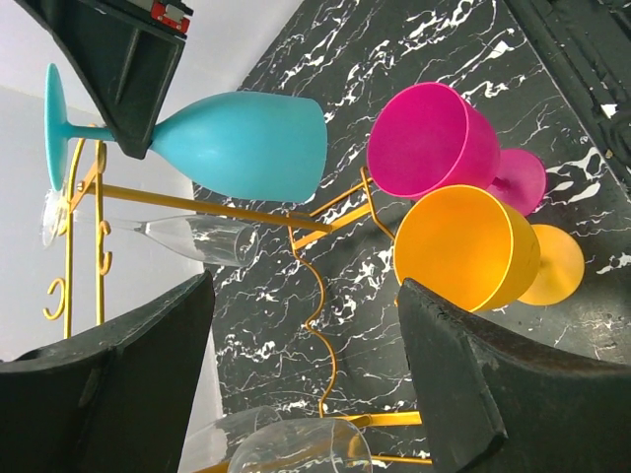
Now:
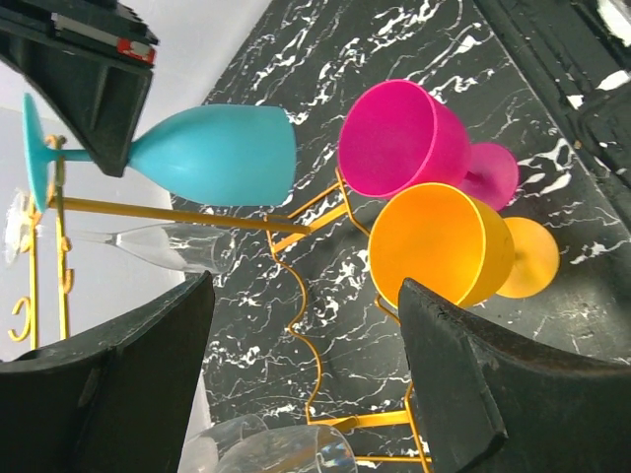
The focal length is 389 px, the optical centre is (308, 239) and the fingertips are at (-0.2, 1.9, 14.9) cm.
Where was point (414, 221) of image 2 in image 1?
[441, 222]
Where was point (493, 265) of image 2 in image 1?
[518, 270]
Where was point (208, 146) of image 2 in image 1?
[236, 134]
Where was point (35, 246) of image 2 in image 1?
[71, 230]
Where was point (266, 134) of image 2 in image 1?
[298, 126]
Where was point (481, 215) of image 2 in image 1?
[510, 219]
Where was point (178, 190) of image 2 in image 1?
[199, 179]
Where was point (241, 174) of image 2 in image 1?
[267, 168]
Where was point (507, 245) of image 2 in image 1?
[533, 251]
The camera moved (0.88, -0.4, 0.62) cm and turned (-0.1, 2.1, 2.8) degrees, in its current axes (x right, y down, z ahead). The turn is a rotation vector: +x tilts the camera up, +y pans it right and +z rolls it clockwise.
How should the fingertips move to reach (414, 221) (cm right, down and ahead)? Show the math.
Match in image 1: (441, 222)
Lens distortion: small
Without the rotation = (441, 222) rotated by (0.1, -2.1, -2.8) degrees = (424, 215)
Shift in x = 424 - 414 = 10 px
Pixels from centre = 424 - 308 = 116 px
Depth = (focal length * move right - pixels from centre * move ahead) / shift = (389 * 0.88 - 116 * 0.62) / 10 = (342.32 - 71.92) / 10 = 270.4 / 10 = 27.0 cm
Right of the camera = (x - centre x) * depth / focal length = (414 - 308) * 27.0 / 389 = 7.4 cm
Down from the camera = (y - centre y) * depth / focal length = (221 - 239) * 27.0 / 389 = -1.2 cm
From the fingertips = (right, down, depth) - fingertips = (7.4, -1.2, 27.0) - (-0.2, 1.9, 14.9) = (7.6, -3.1, 12.1) cm
Between the fingers? no
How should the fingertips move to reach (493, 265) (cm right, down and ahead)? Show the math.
Match in image 1: (518, 270)
Lens distortion: small
Without the rotation = (518, 270) rotated by (0.1, -2.1, -2.8) degrees = (501, 259)
Shift in x = 501 - 493 = 8 px, too small to triangulate
Estimated depth ≈ 23.0 cm
Right of the camera = (x - centre x) * depth / focal length = (493 - 308) * 23.0 / 389 = 10.9 cm
Down from the camera = (y - centre y) * depth / focal length = (265 - 239) * 23.0 / 389 = 1.5 cm
From the fingertips = (right, down, depth) - fingertips = (10.9, 1.5, 23.0) - (-0.2, 1.9, 14.9) = (11.1, -0.4, 8.1) cm
Between the fingers? no
